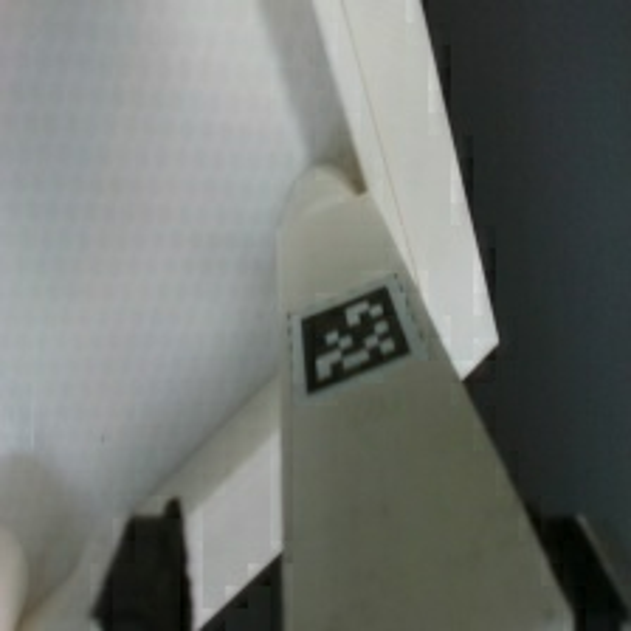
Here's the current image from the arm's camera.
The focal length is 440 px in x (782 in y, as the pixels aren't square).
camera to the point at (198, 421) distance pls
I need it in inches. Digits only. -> 7
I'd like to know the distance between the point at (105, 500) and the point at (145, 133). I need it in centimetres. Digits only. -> 9
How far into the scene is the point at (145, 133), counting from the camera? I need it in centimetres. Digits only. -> 16
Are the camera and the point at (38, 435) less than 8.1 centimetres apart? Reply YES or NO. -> NO
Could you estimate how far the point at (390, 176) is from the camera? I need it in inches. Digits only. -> 6
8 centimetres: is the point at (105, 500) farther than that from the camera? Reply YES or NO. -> YES
